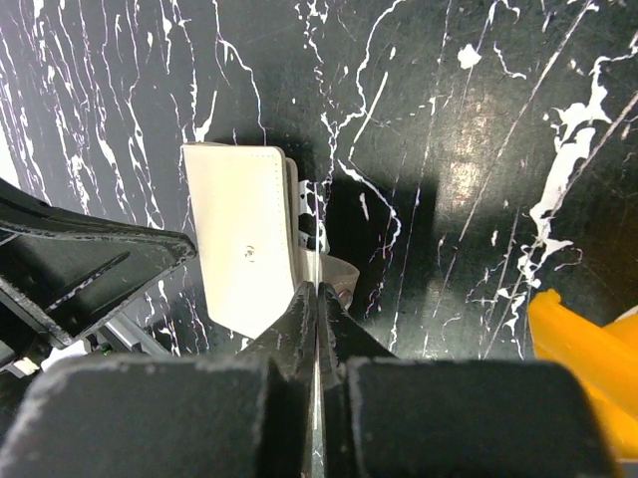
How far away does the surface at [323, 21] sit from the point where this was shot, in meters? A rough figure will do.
0.15 meters.
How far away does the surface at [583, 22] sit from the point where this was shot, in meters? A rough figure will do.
0.10 meters.
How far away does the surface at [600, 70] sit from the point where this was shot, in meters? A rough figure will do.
0.10 meters.
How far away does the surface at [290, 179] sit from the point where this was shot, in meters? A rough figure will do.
0.18 meters.
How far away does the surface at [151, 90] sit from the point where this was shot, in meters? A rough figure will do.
0.24 meters.
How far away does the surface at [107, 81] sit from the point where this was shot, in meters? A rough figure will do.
0.27 meters.
